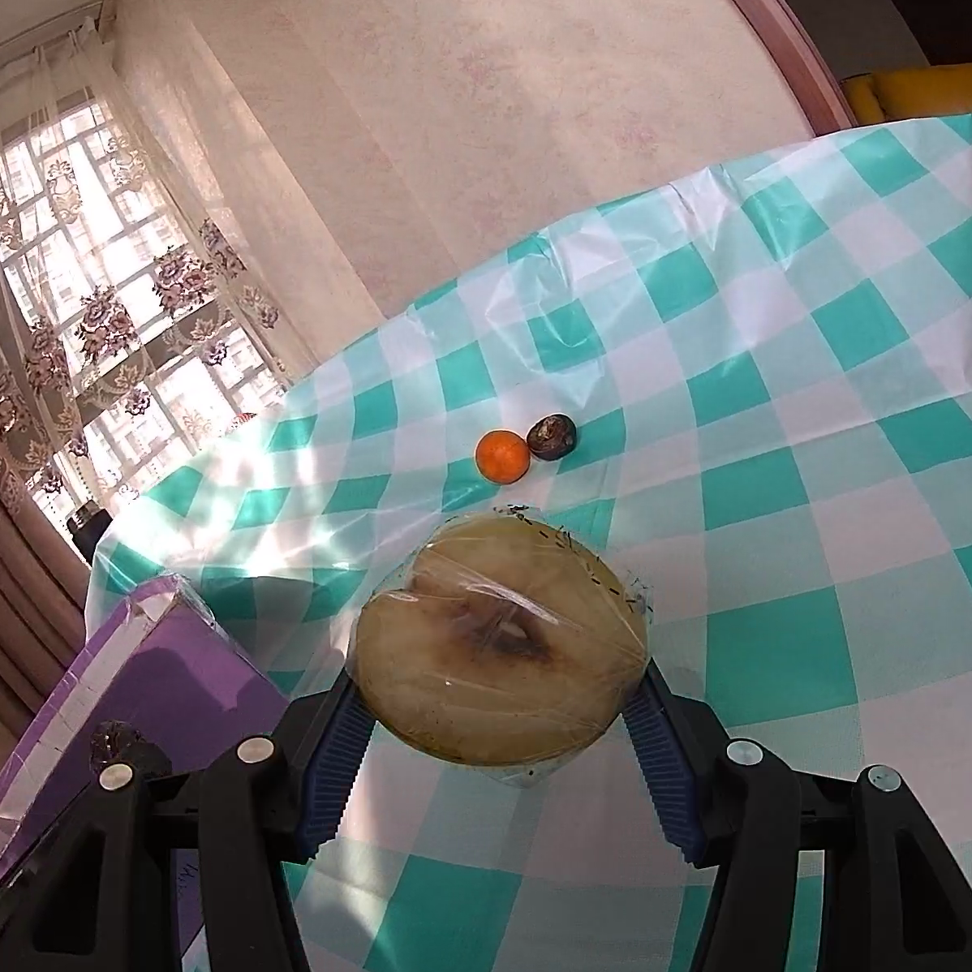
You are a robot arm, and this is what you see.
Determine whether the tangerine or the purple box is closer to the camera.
the purple box
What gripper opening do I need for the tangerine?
44 mm
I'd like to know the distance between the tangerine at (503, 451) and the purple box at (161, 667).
286 mm
